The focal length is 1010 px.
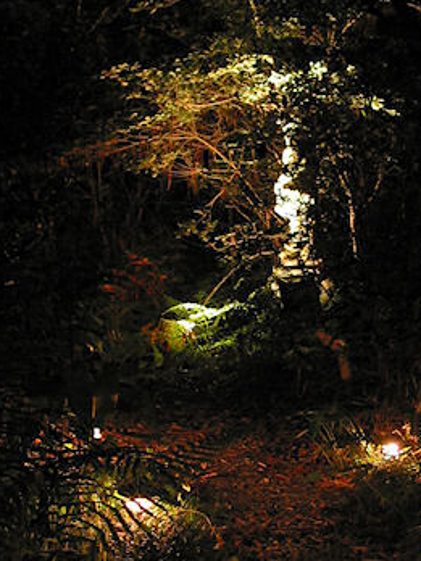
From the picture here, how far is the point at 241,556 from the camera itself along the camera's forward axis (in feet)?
11.8

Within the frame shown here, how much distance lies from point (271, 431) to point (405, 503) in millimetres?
1182

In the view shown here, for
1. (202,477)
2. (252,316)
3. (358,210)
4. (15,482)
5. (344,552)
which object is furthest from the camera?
(252,316)

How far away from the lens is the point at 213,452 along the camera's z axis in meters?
4.65

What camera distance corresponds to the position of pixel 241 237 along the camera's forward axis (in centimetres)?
618

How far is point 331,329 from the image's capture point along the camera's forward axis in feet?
16.7

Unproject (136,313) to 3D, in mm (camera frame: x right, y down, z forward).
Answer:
(-454, 203, 6194)

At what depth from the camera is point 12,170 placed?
14.1ft

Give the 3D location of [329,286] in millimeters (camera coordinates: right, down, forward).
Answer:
(649, 31, 5486)

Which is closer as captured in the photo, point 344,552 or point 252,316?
point 344,552

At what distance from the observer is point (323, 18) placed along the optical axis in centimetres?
508

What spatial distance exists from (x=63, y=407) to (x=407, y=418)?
1.79 m

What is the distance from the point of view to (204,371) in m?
5.87

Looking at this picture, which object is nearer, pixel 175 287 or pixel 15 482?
pixel 15 482

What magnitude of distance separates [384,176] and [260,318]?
3.86 ft

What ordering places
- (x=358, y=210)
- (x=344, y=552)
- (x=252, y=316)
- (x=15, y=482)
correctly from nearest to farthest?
(x=15, y=482) < (x=344, y=552) < (x=358, y=210) < (x=252, y=316)

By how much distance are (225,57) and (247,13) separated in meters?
0.26

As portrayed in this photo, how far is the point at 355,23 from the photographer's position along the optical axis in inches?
207

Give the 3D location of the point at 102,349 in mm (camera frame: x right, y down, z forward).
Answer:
(-595, 378, 5565)

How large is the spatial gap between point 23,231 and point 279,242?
2.42 metres

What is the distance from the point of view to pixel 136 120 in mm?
5872

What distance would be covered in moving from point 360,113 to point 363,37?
53 cm

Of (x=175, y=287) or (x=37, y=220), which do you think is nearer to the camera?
(x=37, y=220)
